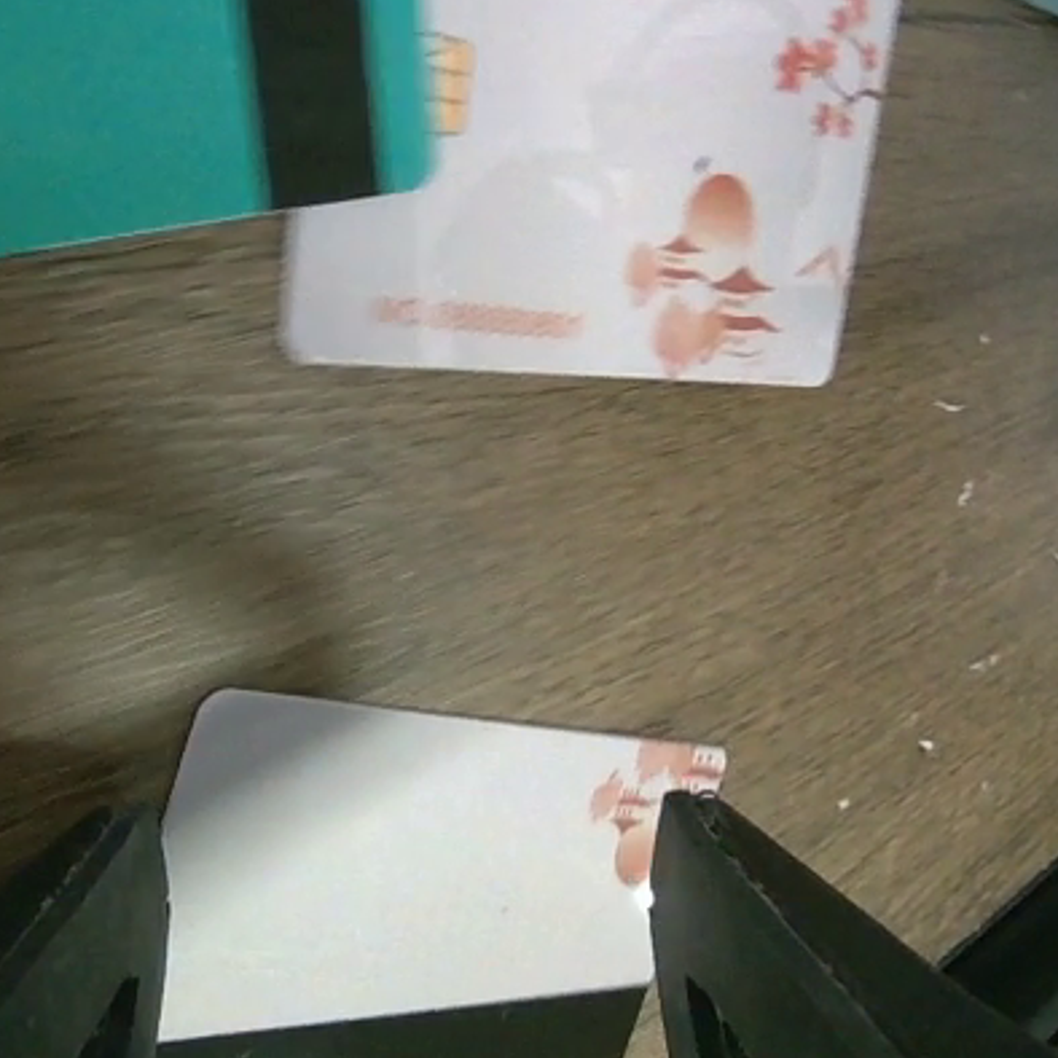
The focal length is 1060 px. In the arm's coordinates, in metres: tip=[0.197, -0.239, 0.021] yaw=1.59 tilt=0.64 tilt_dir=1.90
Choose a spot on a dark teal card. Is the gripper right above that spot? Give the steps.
Dark teal card: at (30, 36)
Spot straight below the gripper: (315, 787)
Gap right in the picture ≈ -0.023 m
Gap up in the picture ≈ 0.070 m
Picture right, in the arm's axes = (cos(yaw), sin(yaw)) = (cos(1.59), sin(1.59)) = (-0.019, 1.000)
Picture up, in the arm's axes = (-sin(yaw), cos(yaw)) = (-1.000, -0.019)
Move = gap right × picture right + gap up × picture up = -0.023 × (-0.019, 1.000) + 0.070 × (-1.000, -0.019) = (-0.070, -0.024) m
Target = tip + move = (0.197, -0.239) + (-0.070, -0.024) = (0.127, -0.263) m
Distance to move = √((-0.070)² + (-0.024)²) = 0.074 m
Lined up (within 0.02 m)? 0.074 ≥ 0.02, so no
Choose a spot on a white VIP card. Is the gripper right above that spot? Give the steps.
White VIP card: at (656, 55)
Spot straight below the gripper: (315, 787)
Gap right in the picture ≈ 0.044 m
Gap up in the picture ≈ 0.073 m
Picture right, in the arm's axes = (cos(yaw), sin(yaw)) = (cos(1.59), sin(1.59)) = (-0.019, 1.000)
Picture up, in the arm's axes = (-sin(yaw), cos(yaw)) = (-1.000, -0.019)
Move = gap right × picture right + gap up × picture up = 0.044 × (-0.019, 1.000) + 0.073 × (-1.000, -0.019) = (-0.074, 0.043) m
Target = tip + move = (0.197, -0.239) + (-0.074, 0.043) = (0.123, -0.196) m
Distance to move = √((-0.074)² + 0.043²) = 0.086 m
Lined up (within 0.02 m)? 0.086 ≥ 0.02, so no
